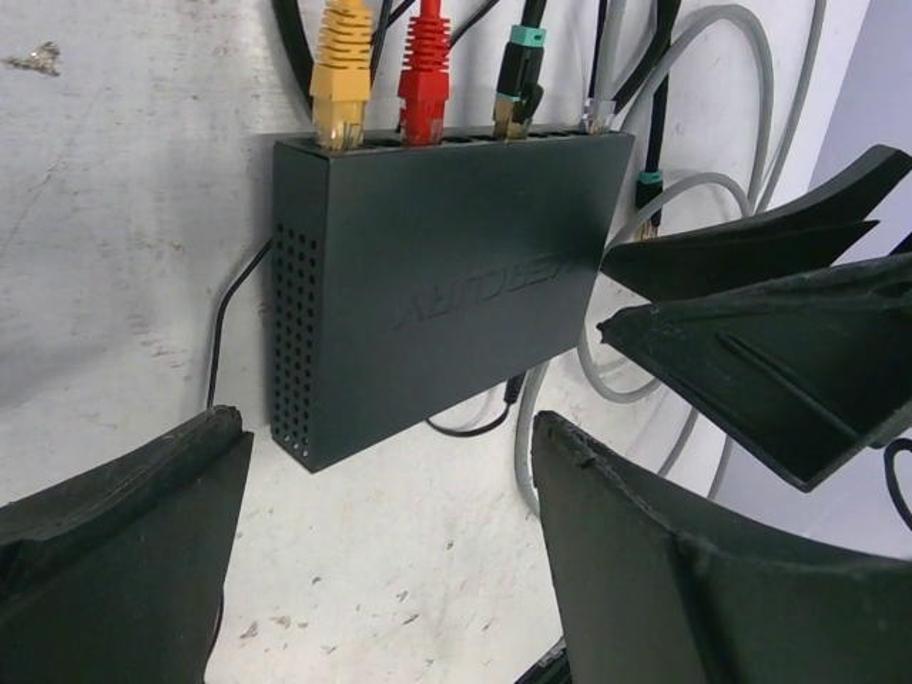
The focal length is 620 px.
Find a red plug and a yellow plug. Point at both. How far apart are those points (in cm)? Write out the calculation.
Red plug: pixel (425, 67), depth ~ 17.3 cm
Yellow plug: pixel (345, 39), depth ~ 14.7 cm
Offset across the image ~ 2.0 cm
Depth offset = 17.3 - 14.7 = 2.6 cm
Total distance = sqrt(offset across the image**2 + depth offset**2) = sqrt(2.0**2 + 2.6**2) = 3.3 cm
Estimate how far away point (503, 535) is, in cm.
37.6
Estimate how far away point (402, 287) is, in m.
0.19
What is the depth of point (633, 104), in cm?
30.2
